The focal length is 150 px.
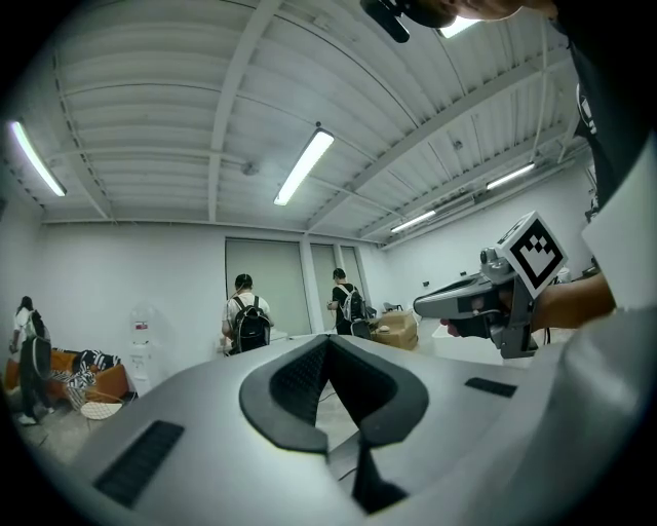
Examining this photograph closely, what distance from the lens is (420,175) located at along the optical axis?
7.527 feet

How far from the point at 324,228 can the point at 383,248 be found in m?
2.340

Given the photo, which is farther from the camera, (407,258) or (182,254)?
(407,258)

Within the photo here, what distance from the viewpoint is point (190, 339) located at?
173.2 cm

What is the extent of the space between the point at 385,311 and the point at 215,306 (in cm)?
418.6

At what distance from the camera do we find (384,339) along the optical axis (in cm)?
234.7

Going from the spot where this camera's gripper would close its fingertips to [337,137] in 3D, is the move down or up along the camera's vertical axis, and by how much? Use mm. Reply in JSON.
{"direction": "up", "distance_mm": 1475}

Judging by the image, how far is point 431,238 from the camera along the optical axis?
161.30 inches

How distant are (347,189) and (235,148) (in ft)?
5.279

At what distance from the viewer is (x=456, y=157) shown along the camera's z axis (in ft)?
5.989

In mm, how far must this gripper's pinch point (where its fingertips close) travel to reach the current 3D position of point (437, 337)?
1944

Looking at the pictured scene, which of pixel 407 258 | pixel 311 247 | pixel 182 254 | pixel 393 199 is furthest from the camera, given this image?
pixel 407 258

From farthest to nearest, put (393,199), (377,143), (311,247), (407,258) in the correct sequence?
(407,258), (311,247), (393,199), (377,143)

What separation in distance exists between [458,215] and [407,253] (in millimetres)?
1926

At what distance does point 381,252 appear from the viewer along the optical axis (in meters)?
5.175

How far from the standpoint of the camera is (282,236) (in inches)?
128.88

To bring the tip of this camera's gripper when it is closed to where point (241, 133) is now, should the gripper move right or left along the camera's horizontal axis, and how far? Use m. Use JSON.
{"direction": "left", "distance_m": 0.871}

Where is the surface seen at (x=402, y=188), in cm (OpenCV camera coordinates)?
(148.7, -139.7, 265.4)

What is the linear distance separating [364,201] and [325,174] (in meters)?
1.158

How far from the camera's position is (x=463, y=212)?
3.114 m

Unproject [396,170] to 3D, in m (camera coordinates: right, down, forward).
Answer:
(1.135, -1.455, 2.148)

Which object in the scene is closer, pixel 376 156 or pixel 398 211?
pixel 376 156

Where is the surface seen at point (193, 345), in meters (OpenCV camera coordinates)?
(-1.989, 1.281, 1.728)

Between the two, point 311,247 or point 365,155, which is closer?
point 365,155

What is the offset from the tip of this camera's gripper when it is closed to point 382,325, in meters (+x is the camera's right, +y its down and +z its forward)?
(1.083, 1.194, 2.657)

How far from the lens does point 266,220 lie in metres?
2.858

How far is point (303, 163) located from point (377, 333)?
108.44 inches
